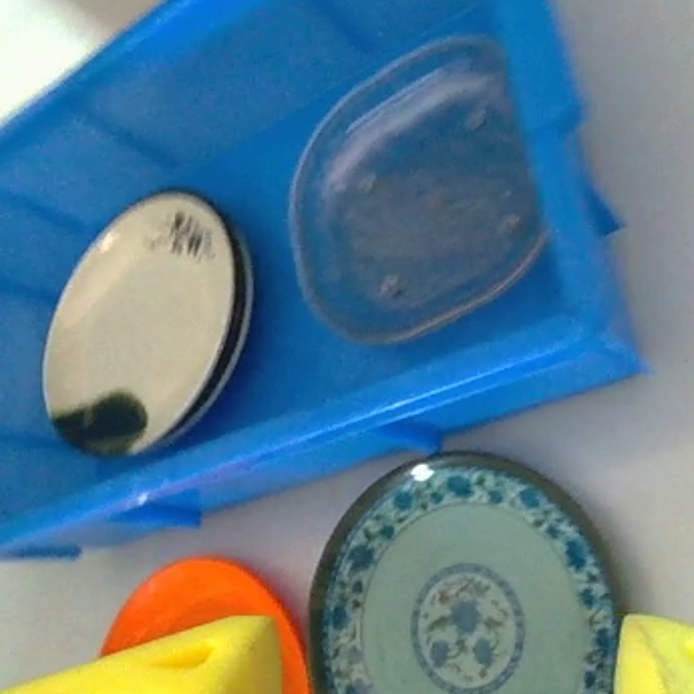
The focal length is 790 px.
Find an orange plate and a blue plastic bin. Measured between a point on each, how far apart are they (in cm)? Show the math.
Orange plate: at (190, 594), depth ≈ 40.4 cm
Blue plastic bin: at (208, 101), depth ≈ 43.6 cm
Difference across the image ≈ 26.4 cm
Depth difference = 43.6 − 40.4 = 3.2 cm
Straight-line distance = √(difference across the image² + depth difference²) = √(26.4² + 3.2²) = 26.6 cm
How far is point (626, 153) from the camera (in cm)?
34.8
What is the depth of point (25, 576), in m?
0.497
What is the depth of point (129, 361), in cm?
44.8
